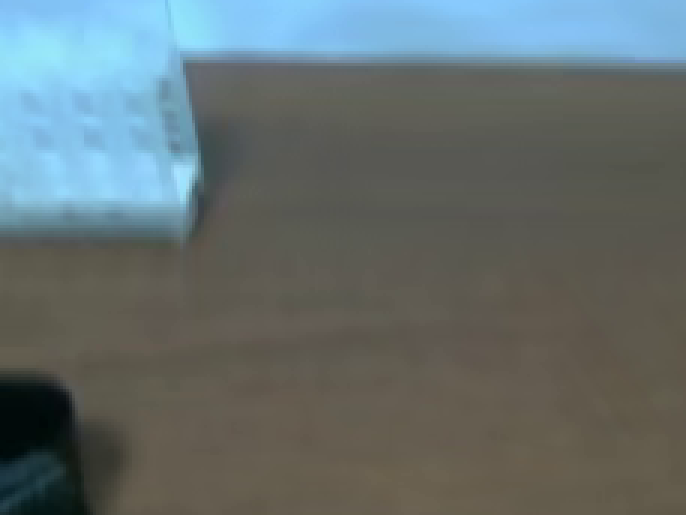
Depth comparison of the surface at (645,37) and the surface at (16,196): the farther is the surface at (645,37).
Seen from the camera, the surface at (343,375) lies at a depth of 0.44 m.
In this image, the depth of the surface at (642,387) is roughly 0.41 m.
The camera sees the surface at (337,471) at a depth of 0.40 m.
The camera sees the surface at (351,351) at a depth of 0.45 m.
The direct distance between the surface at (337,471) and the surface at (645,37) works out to 0.38 m.
